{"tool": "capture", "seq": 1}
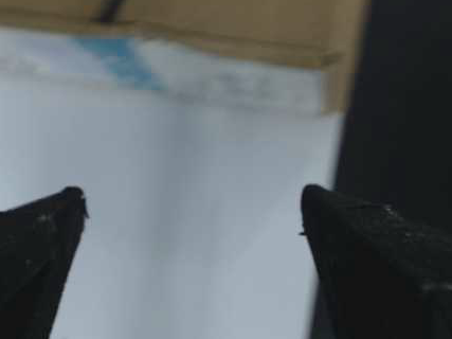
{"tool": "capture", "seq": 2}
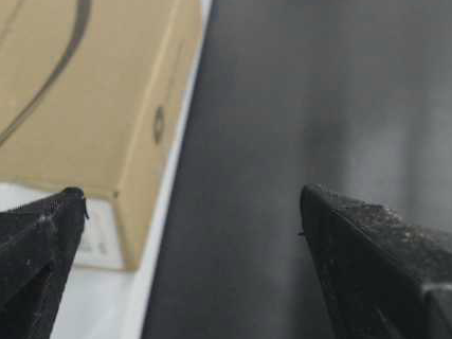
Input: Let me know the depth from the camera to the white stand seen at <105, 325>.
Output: 34.9 cm
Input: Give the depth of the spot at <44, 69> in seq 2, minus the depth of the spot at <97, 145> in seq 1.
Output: 8.4 cm
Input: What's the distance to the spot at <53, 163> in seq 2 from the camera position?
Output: 32.0 cm
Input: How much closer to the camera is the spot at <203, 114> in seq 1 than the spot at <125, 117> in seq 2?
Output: 7.2 cm
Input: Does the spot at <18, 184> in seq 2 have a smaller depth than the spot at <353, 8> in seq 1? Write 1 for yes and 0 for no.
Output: 0
